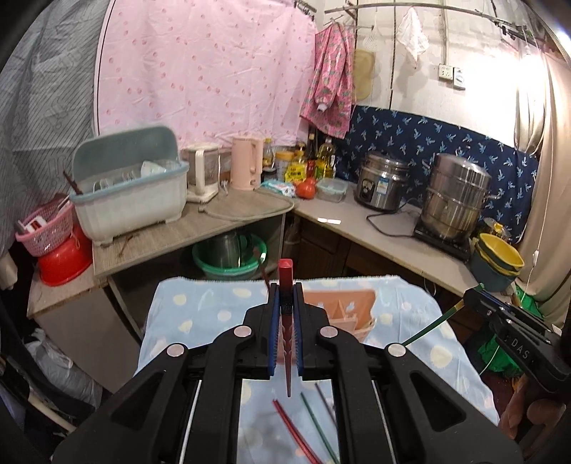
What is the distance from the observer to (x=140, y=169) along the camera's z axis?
2.169 feet

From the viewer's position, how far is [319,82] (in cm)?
102.5

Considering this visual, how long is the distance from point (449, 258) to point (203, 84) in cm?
124.6

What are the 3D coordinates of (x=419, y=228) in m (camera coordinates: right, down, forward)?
(0.554, -0.014, 0.797)

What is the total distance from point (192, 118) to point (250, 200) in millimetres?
445

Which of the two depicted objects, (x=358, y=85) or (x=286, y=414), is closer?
(x=286, y=414)

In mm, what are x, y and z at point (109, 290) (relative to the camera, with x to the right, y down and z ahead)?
(-552, 184, 503)

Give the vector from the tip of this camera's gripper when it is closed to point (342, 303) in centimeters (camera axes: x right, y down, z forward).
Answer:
(10.1, 9.4, 24.2)

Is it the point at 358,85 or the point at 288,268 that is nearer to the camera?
the point at 288,268

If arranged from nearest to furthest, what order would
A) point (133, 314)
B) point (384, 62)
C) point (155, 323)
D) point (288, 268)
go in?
point (288, 268) → point (155, 323) → point (133, 314) → point (384, 62)

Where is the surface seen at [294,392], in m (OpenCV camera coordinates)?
(0.015, 0.286, 0.315)

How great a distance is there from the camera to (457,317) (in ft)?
2.117

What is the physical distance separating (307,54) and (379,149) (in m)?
0.750

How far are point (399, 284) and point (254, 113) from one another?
101.8cm

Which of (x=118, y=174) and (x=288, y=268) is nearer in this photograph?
(x=288, y=268)

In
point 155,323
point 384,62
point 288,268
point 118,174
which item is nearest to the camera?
point 288,268

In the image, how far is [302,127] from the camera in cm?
126.7

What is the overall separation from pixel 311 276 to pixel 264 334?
44.26 inches

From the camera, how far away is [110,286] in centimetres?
49.5

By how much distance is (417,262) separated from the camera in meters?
0.662

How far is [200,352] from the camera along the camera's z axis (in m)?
0.066

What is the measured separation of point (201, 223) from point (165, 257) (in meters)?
0.447

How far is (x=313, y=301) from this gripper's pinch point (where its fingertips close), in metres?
0.258

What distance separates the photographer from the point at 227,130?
950 mm

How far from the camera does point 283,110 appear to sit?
116.5cm

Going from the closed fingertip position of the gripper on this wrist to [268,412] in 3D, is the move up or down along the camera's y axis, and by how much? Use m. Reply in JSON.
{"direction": "down", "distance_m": 0.269}

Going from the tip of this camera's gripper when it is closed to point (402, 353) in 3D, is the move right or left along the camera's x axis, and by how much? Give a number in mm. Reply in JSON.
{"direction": "right", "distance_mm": 38}
